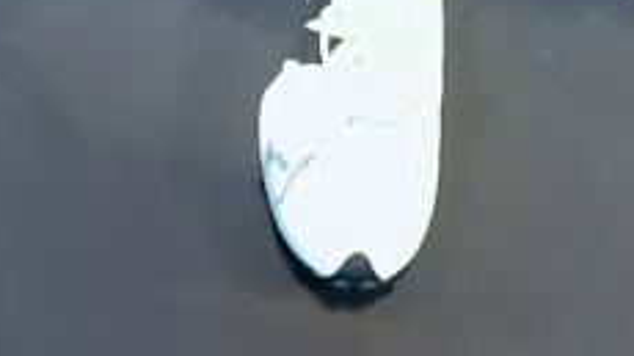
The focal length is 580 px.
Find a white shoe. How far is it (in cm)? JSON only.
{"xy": [348, 114], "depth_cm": 30.2}
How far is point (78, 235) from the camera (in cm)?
33.3
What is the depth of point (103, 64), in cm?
38.0
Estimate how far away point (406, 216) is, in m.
0.305
